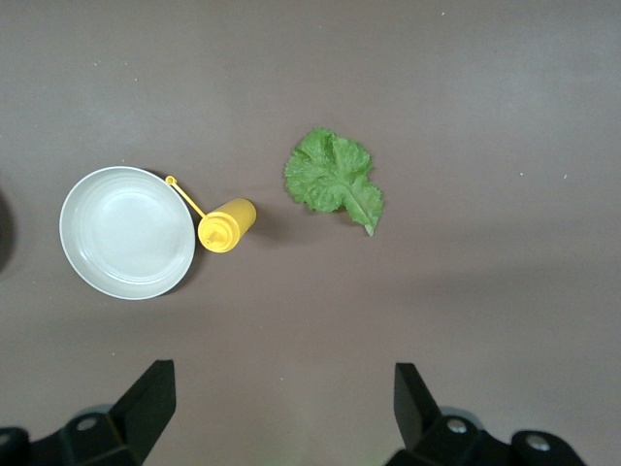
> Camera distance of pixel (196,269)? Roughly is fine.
23in
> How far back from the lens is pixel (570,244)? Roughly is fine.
22in
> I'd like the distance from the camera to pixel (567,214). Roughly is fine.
22in
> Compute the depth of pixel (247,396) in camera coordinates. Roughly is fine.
24in
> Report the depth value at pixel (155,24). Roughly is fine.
20in
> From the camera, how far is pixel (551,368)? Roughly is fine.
23in
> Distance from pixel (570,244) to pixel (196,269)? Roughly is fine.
22in
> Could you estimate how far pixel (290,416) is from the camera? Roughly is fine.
24in
